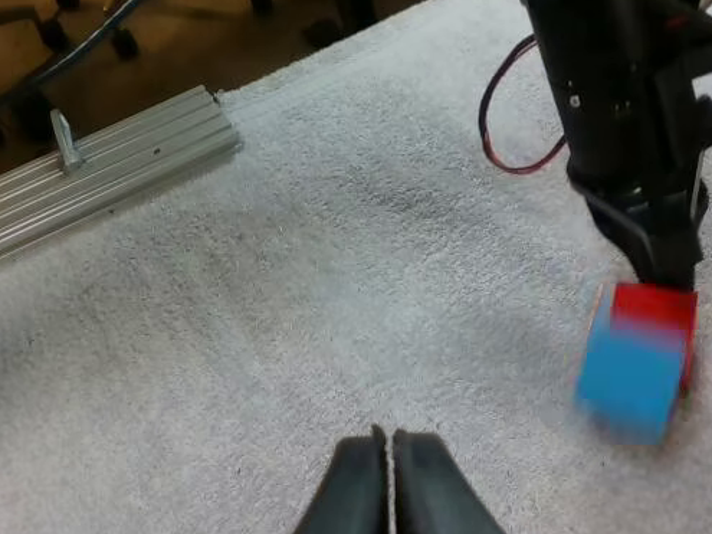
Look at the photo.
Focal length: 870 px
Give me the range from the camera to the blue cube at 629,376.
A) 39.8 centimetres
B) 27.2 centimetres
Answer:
A
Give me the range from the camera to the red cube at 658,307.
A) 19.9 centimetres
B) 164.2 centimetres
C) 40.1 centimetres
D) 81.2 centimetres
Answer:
C
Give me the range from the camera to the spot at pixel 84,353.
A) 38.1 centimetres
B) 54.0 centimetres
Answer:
B
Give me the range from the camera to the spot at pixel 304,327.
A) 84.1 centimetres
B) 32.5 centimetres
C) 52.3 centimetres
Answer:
C
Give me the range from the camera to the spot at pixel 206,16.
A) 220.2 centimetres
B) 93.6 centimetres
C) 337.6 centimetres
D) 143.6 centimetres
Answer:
A
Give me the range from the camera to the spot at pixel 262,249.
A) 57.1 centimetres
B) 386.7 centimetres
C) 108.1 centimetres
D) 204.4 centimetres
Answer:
A
